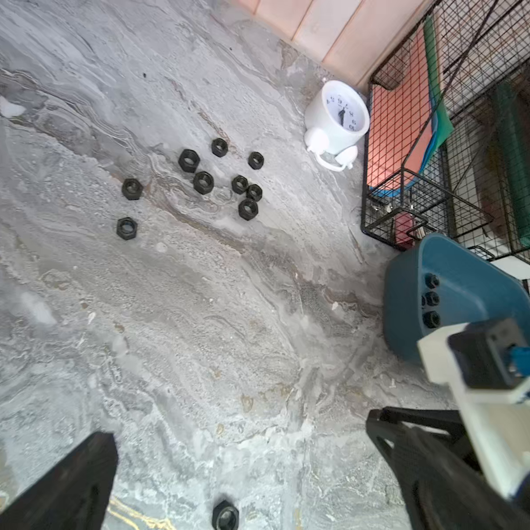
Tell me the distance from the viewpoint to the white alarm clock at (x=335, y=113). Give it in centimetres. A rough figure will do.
42 centimetres

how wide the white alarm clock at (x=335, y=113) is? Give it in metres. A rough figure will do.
0.09 metres

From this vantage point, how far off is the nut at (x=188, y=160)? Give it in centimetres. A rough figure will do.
33 centimetres

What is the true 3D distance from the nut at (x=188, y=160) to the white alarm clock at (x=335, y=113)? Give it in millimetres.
229 millimetres

